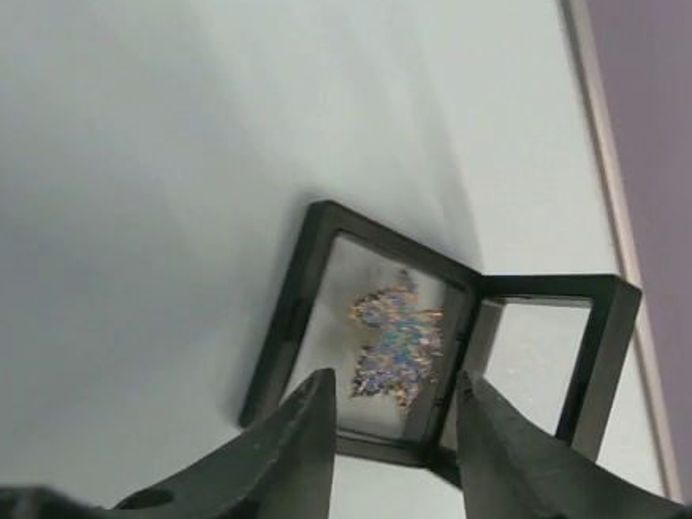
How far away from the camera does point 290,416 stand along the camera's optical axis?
0.356 feet

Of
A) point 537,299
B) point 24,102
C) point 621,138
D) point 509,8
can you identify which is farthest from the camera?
point 621,138

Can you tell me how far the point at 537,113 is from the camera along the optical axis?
24.1 centimetres

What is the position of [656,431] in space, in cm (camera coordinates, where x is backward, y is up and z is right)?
(-33.0, -9.7, 17.6)

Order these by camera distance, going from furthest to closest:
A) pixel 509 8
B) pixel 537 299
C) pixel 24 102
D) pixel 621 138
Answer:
pixel 621 138 > pixel 509 8 > pixel 537 299 > pixel 24 102

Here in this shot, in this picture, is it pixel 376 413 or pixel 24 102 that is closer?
pixel 24 102

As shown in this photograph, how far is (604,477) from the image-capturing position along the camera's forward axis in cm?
7.9

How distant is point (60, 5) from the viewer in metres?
0.145

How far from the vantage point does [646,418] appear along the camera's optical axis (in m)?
0.322

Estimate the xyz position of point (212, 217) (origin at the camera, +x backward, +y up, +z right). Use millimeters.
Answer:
(-167, 11, -34)

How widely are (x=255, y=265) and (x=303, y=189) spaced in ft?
0.086

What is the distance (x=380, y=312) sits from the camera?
197mm

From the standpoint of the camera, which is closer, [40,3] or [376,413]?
[40,3]

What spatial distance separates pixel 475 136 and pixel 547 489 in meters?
0.166

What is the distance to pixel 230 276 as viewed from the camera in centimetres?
17.0

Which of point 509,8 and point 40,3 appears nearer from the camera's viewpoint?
point 40,3

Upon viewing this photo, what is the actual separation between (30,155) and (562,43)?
7.81 inches

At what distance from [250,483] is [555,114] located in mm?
212

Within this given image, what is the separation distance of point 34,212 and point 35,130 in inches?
0.70

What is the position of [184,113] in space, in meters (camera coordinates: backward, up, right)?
(-0.161, 0.036, -0.040)

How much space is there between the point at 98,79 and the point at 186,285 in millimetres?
52

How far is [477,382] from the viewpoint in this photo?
125 millimetres

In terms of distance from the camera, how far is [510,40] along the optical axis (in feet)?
0.753
